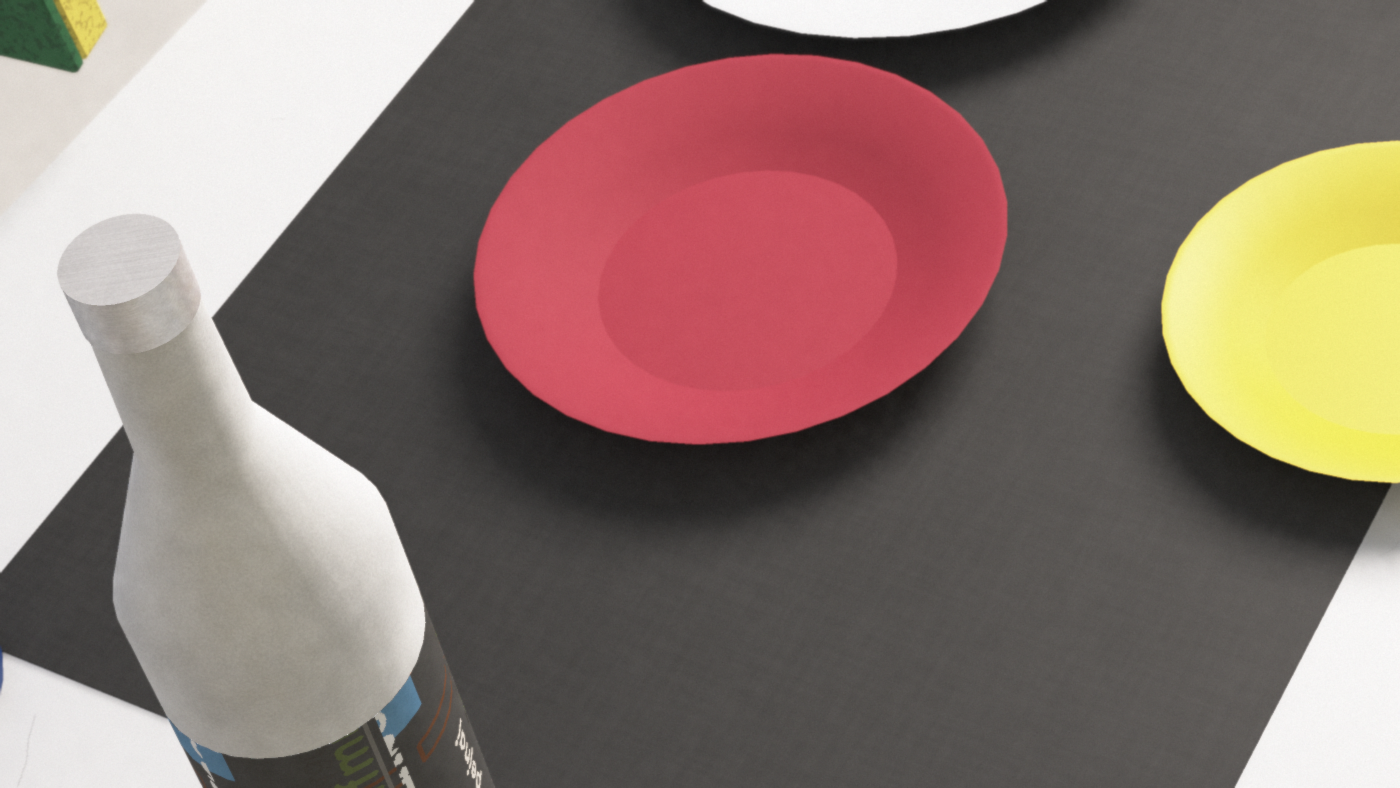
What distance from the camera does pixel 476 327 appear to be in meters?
1.118

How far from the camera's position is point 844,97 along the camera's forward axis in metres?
1.139

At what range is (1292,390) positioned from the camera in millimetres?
1028

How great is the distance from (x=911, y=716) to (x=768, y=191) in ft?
0.798

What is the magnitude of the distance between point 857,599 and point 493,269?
0.195 m

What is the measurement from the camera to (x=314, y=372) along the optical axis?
3.664 ft

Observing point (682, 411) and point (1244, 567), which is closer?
point (1244, 567)

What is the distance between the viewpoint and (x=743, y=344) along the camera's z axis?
108.4 cm

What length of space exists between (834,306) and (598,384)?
0.089 meters

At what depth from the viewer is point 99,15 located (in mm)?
1202

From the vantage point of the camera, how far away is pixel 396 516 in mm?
1064

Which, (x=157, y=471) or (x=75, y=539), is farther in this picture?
(x=75, y=539)

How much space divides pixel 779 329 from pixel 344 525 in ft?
1.061

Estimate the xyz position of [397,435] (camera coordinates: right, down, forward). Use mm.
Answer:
(-107, 15, 1089)

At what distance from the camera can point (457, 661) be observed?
101.7cm

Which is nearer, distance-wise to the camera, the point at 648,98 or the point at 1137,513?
the point at 1137,513

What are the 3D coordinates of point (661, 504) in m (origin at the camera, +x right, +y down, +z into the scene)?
(-0.013, 0.038, 1.047)
